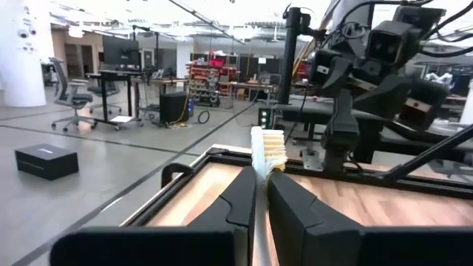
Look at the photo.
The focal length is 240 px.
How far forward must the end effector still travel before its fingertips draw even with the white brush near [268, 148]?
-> 1.0 cm.
